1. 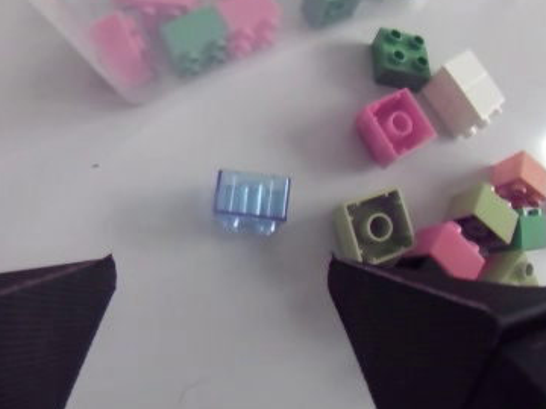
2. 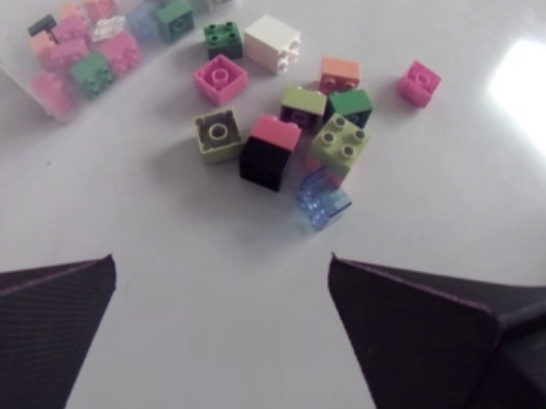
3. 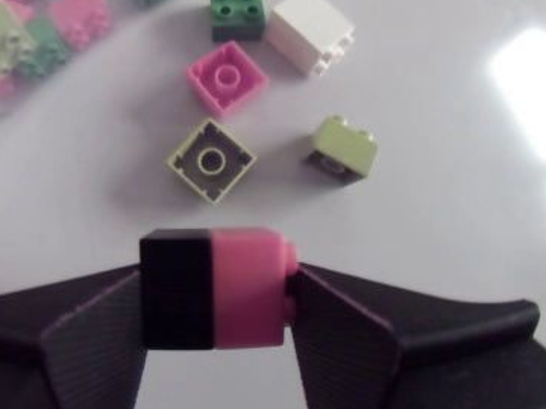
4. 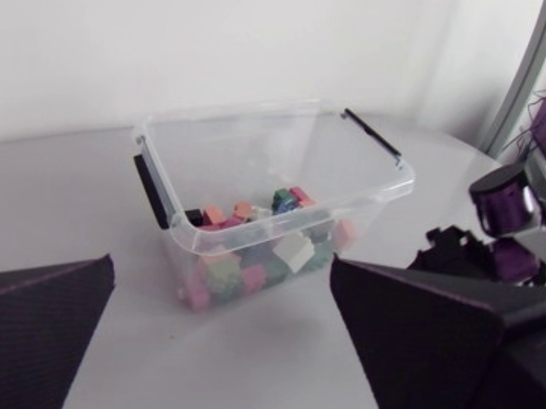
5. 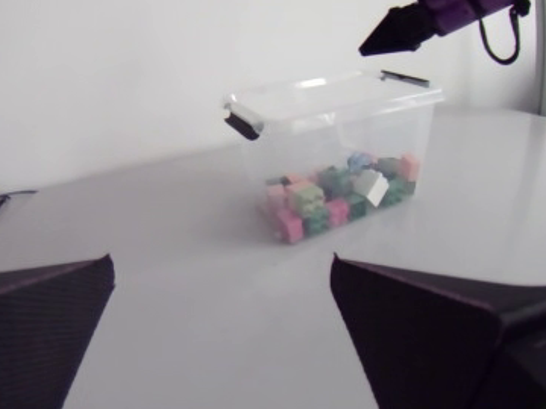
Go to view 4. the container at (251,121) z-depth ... 41.5 centimeters
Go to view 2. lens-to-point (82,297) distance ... 7.8 centimeters
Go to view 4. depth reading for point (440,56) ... 88.5 centimeters
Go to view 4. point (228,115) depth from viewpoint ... 39.4 centimeters
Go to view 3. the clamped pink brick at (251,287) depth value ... 9.1 centimeters
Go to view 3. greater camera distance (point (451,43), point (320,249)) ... point (451,43)
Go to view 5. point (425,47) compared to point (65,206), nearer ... point (65,206)
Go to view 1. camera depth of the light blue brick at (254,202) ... 14.3 centimeters
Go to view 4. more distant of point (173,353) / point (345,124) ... point (345,124)
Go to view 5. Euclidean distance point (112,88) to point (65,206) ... 27.4 centimeters
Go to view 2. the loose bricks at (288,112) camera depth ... 25.4 centimeters
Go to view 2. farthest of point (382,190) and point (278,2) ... point (278,2)
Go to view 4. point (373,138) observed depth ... 42.2 centimeters
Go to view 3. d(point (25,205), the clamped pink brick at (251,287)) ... 15.8 centimeters
